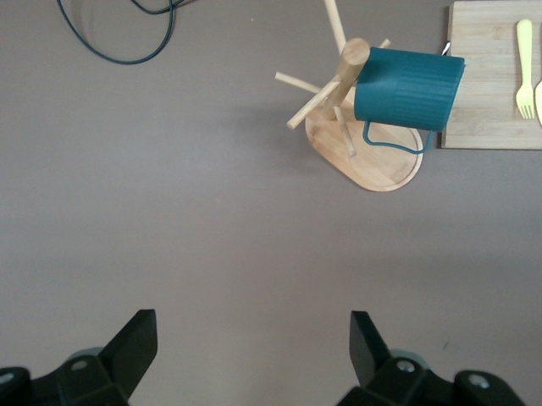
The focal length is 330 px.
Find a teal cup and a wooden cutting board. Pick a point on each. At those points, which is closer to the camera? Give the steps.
Teal cup: at (405, 89), depth ≈ 33.6 cm
Wooden cutting board: at (486, 122), depth ≈ 54.8 cm
Depths: 33.6 < 54.8
Closer to the camera: teal cup
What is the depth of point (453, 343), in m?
0.596
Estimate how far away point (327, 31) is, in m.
0.572
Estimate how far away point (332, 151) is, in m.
0.578
